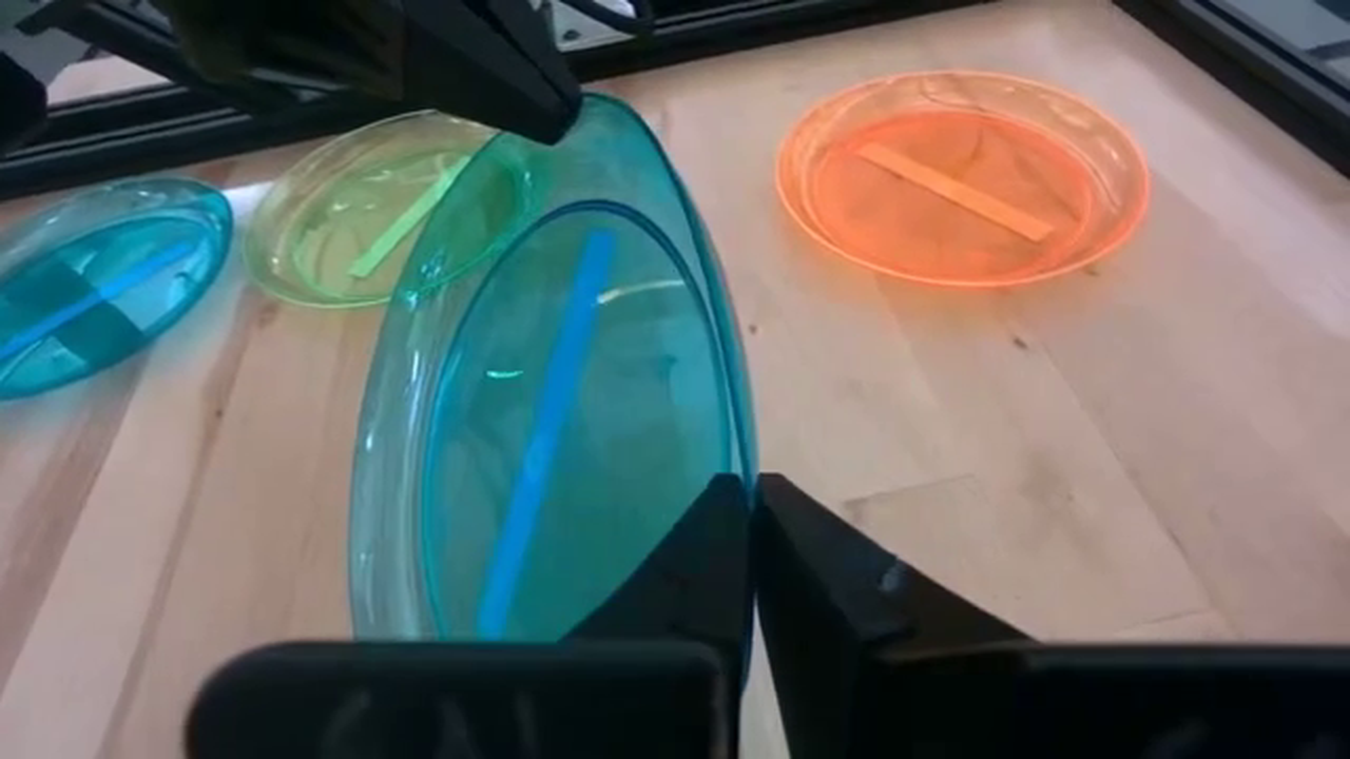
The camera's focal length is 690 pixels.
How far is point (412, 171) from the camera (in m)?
0.373
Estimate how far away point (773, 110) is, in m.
0.370
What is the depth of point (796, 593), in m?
0.079
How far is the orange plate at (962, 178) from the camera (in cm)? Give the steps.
Real size: about 16.2 cm
Edge pixels: (777, 179), (1146, 179)
Apparent size = 1146 - 777 = 369 px
Depth = focal length * real size / apparent size = 690 * 16.2 / 369 = 30.3 cm
